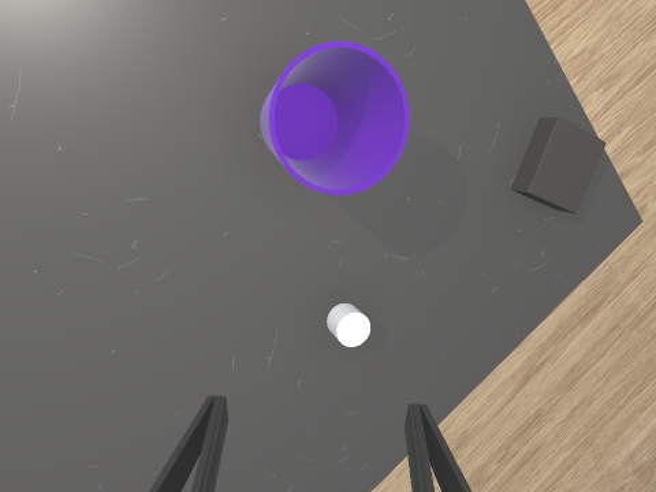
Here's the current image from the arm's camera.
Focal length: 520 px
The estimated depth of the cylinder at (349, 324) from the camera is 38.4 cm.
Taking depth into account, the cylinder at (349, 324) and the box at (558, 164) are 20.8 cm apart.
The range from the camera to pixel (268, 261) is 37.6 cm.
